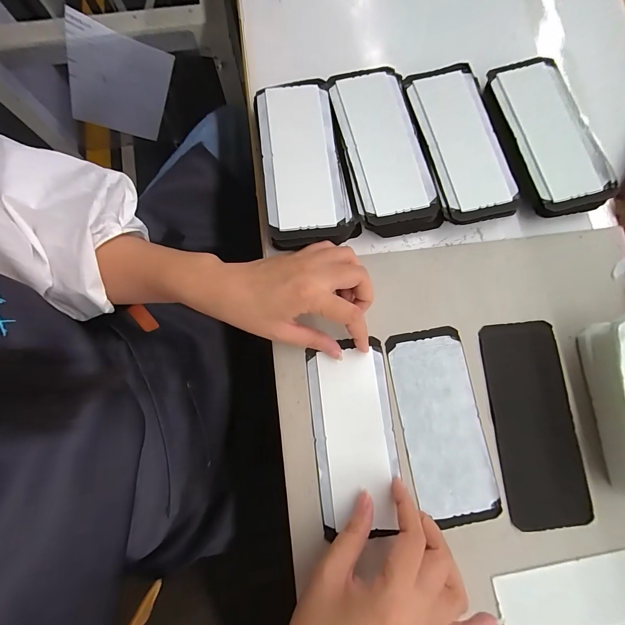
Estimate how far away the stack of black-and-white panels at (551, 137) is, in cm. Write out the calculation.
Edges: (508, 65), (582, 212)
Actual size ≈ 16.7 cm
Apparent size = √((582 − 508)² + (212 − 65)²) = 165 px
Focal length ≈ 310 px
Distance from the camera = focal length × actual size ÷ apparent size = 310 × 16.7 ÷ 165 = 31.4 cm
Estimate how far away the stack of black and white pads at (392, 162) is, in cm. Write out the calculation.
Edges: (367, 70), (407, 234)
Actual size ≈ 16.8 cm
Apparent size = √((407 − 367)² + (234 − 70)²) = 169 px
Distance from the camera = focal length × actual size ÷ apparent size = 310 × 16.8 ÷ 169 = 30.8 cm
